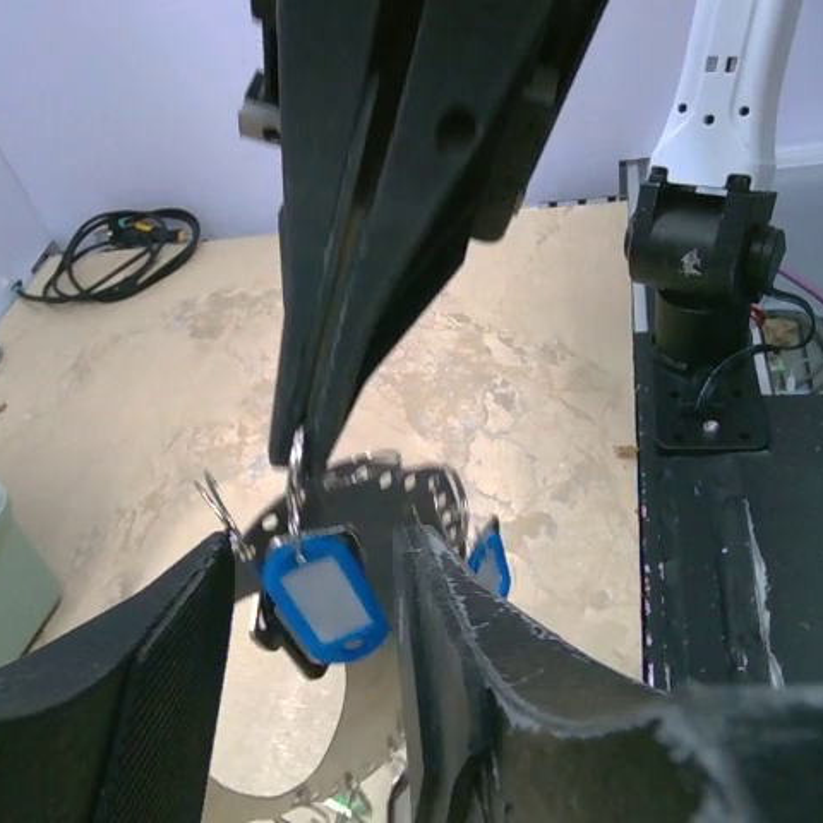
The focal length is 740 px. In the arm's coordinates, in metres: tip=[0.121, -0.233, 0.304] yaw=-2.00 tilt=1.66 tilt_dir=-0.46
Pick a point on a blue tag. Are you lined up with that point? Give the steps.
Blue tag: at (318, 587)
Where the gripper would land if lowered straight down: below the image
Gap right in the image ≈ -0.010 m
Gap up in the image ≈ 0.011 m
Image right, in the arm's axes = (cos(yaw), sin(yaw)) = (cos(-2.00), sin(-2.00)) = (-0.416, -0.909)
Image up, in the arm's axes = (-sin(yaw), cos(yaw)) = (0.909, -0.416)
Move = gap right × image right + gap up × image up = -0.010 × (-0.416, -0.909) + 0.011 × (0.909, -0.416) = (0.014, 0.005) m
Goal = tip + move = (0.121, -0.233) + (0.014, 0.005) = (0.135, -0.228) m
Length of the move = √(0.014² + 0.005²) = 0.015 m
Lined up (within 0.02 m)? 0.015 < 0.02, so yes
